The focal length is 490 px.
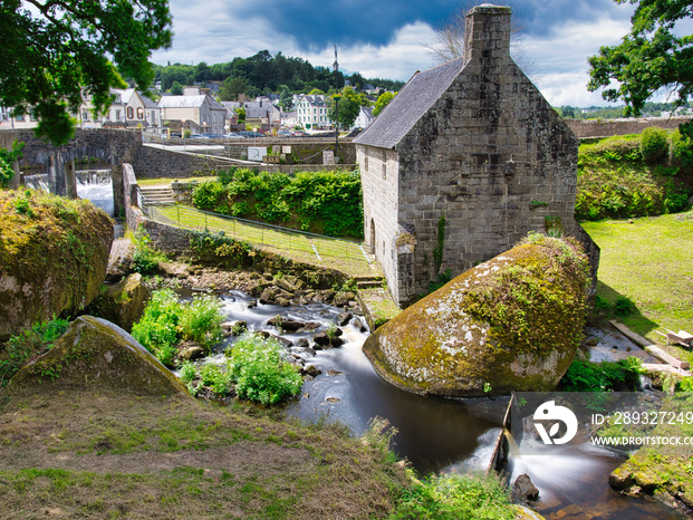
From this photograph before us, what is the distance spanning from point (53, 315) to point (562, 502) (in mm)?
8985

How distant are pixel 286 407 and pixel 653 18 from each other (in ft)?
43.2

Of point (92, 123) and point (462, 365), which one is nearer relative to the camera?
point (462, 365)

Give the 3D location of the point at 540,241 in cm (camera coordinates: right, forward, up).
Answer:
(441, 1130, 42)

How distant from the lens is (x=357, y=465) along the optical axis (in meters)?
6.26

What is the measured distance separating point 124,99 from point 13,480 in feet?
217

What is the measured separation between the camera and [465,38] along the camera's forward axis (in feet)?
44.2

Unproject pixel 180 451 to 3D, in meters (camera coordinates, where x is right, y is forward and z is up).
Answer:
(-2.09, 6.12, -2.40)

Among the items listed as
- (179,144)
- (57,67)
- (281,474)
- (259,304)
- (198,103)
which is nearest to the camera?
(281,474)

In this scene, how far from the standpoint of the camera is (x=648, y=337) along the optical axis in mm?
12466

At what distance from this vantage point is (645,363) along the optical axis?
11.2 meters

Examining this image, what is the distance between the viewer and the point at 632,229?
22.3 metres

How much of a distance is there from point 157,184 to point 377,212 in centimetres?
1396

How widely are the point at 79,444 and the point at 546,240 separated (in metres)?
9.88

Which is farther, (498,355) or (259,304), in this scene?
(259,304)

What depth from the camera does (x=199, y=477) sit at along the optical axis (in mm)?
5435

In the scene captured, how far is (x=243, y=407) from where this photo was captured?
9.10 metres

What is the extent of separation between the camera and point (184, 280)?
17847 millimetres

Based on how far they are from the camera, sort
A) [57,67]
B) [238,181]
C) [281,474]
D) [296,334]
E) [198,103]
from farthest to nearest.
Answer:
[198,103] → [238,181] → [296,334] → [57,67] → [281,474]

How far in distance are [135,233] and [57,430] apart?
14434mm

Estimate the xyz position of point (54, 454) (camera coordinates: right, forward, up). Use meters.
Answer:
(-3.38, 5.60, -2.25)

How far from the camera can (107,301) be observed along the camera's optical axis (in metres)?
11.7
